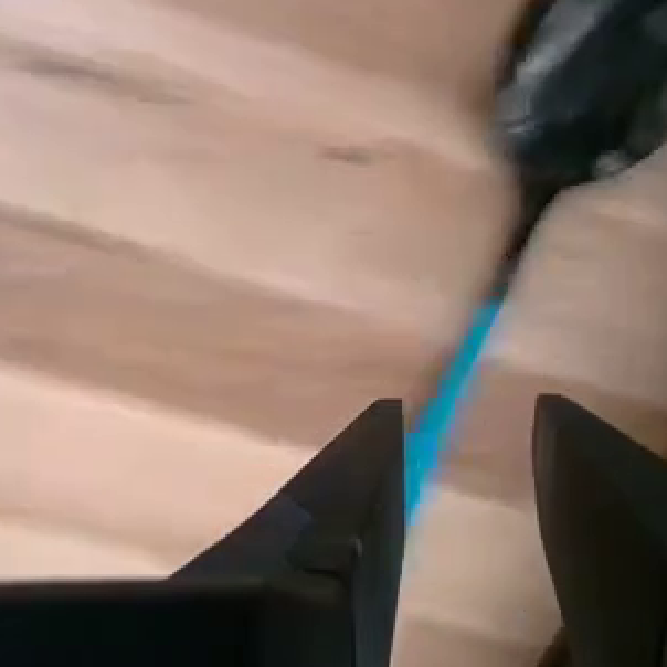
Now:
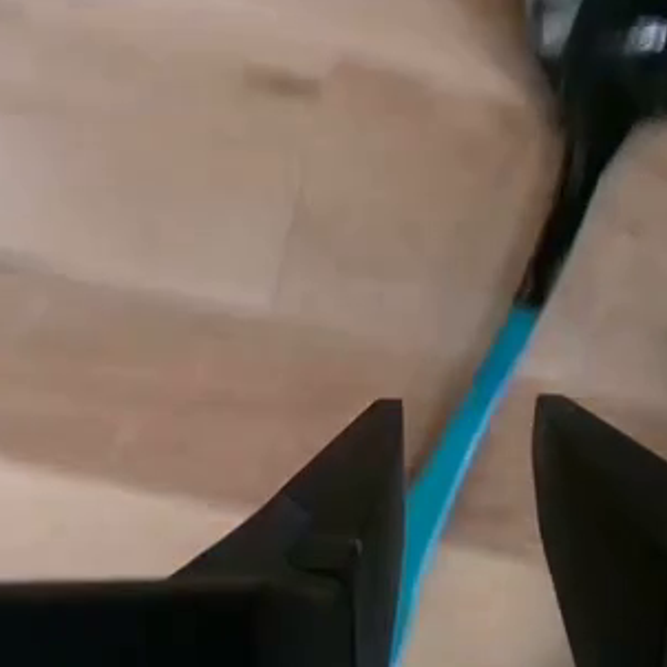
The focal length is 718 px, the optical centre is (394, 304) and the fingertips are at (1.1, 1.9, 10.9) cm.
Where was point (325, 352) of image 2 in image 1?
[357, 329]
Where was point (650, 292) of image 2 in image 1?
[573, 297]
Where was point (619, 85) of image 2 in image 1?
[561, 159]
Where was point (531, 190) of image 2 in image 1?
[496, 227]
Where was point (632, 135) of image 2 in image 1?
[560, 194]
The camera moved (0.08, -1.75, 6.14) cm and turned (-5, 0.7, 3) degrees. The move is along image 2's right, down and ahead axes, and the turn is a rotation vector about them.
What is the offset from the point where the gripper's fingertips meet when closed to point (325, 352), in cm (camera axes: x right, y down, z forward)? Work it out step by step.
Same point in image 1: (357, 329)
Lens distortion: small
Corrected for the turn = (357, 329) rotated by (5, -0.7, -3) degrees = (348, 268)
Shift in y = 268 − 352 = -84 px
Pixels from centre = 268 − 304 = -36 px
Depth = (focal length × move down − pixels from centre × move ahead) ÷ shift = (718 × (-1.75) − (-36) × 6.14) ÷ (-84) = (-1256.5 − (-221.04)) ÷ (-84) = -1035.46 ÷ (-84) = 12.3 cm
Right of the camera = (x − centre x) × depth ÷ focal length = (325 − 394) × 12.3 ÷ 718 = -1.2 cm
Down from the camera = (y − centre y) × depth ÷ focal length = (352 − 304) × 12.3 ÷ 718 = 0.8 cm
Offset = (right, down, depth) − fingertips = (-1.2, 0.8, 12.3) − (1.1, 1.9, 10.9) = (-2.3, -1.1, 1.4) cm
If I closed now, would that point be between the fingertips? no
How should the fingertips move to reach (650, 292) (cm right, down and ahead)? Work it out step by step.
Same point in image 1: (573, 297)
Lens distortion: small
Corrected for the turn = (573, 297) rotated by (5, -0.7, -3) degrees = (562, 225)
Shift in x = 562 − 650 = -88 px
Pixels from centre = 562 − 394 = 168 px
Depth = (focal length × move right − pixels from centre × move ahead) ÷ shift = (718 × 0.08 − 168 × 6.14) ÷ (-88) = (57.44 − 1031.52) ÷ (-88) = -974.08 ÷ (-88) = 11.1 cm
Right of the camera = (x − centre x) × depth ÷ focal length = (650 − 394) × 11.1 ÷ 718 = 4.0 cm
Down from the camera = (y − centre y) × depth ÷ focal length = (292 − 304) × 11.1 ÷ 718 = -0.2 cm
Offset = (right, down, depth) − fingertips = (4.0, -0.2, 11.1) − (1.1, 1.9, 10.9) = (2.9, -2.1, 0.2) cm
If I closed now, would that point be between the fingertips? no
